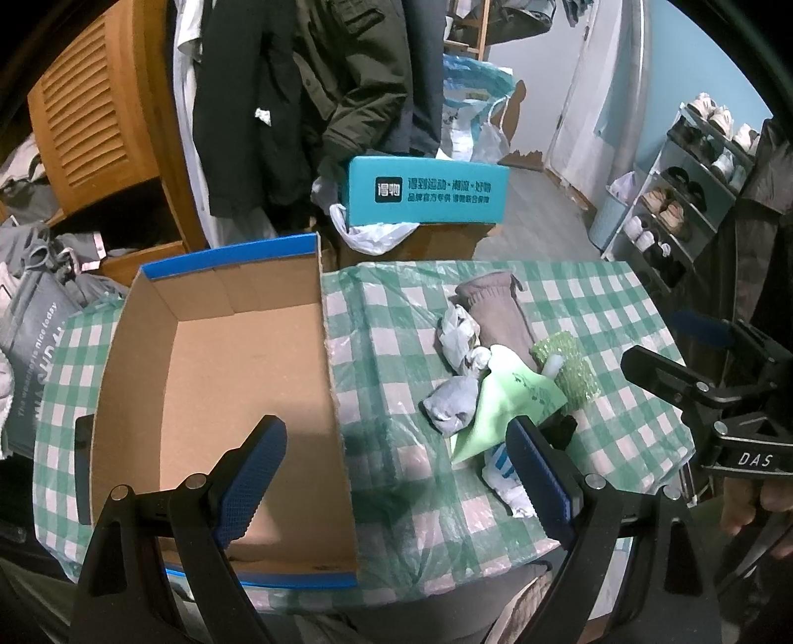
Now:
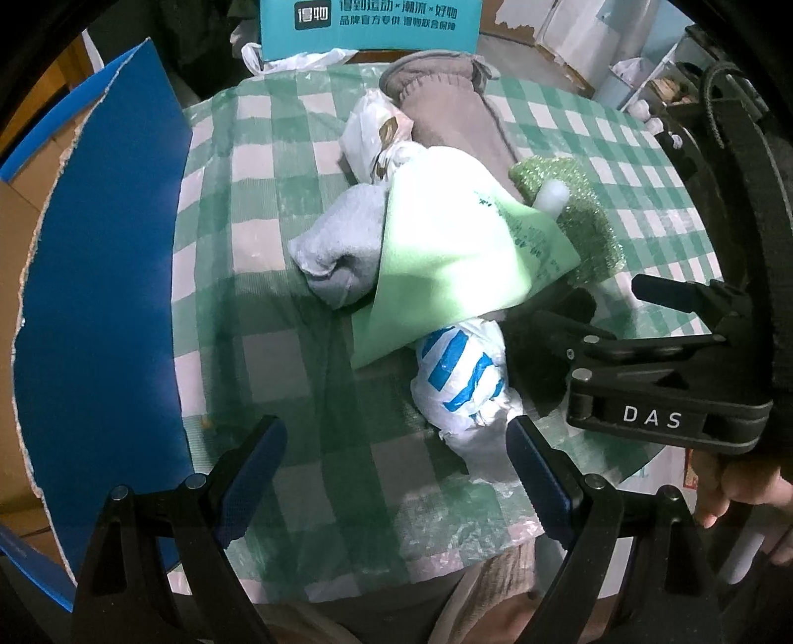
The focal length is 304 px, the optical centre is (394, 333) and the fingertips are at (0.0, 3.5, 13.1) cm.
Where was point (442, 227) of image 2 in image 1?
[502, 399]
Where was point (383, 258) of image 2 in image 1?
[478, 413]
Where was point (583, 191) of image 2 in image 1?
[572, 354]
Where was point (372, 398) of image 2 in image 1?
[462, 477]
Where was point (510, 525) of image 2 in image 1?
[534, 542]
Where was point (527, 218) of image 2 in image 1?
[538, 383]
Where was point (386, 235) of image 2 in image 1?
[479, 403]
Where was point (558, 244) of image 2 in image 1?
[554, 394]
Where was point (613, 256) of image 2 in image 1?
[591, 391]
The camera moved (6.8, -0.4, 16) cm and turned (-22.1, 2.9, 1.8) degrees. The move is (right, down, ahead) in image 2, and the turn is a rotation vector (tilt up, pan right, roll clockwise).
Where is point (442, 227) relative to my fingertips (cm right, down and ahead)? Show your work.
In image 1: (502, 399)
Lens distortion: too large to triangulate
Estimated depth ≈ 11.4 cm
Right of the camera ≈ 1.9 cm
Down from the camera ≈ -4.2 cm
From the fingertips = (right, down, depth) − fingertips = (1.9, -4.2, 11.4) − (0.0, 3.5, 13.1) = (1.9, -7.7, -1.7) cm
Would the fingertips close on that exact spot? no
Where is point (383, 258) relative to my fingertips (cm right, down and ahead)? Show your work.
In image 1: (478, 413)
Lens distortion: too large to triangulate
Estimated depth ≈ 11.5 cm
Right of the camera = (x − centre x) × depth ÷ focal length = (383 − 394) × 11.5 ÷ 304 = -0.4 cm
Down from the camera = (y − centre y) × depth ÷ focal length = (258 − 333) × 11.5 ÷ 304 = -2.8 cm
From the fingertips = (right, down, depth) − fingertips = (-0.4, -2.8, 11.5) − (0.0, 3.5, 13.1) = (-0.4, -6.3, -1.6) cm
Would the fingertips close on that exact spot? no
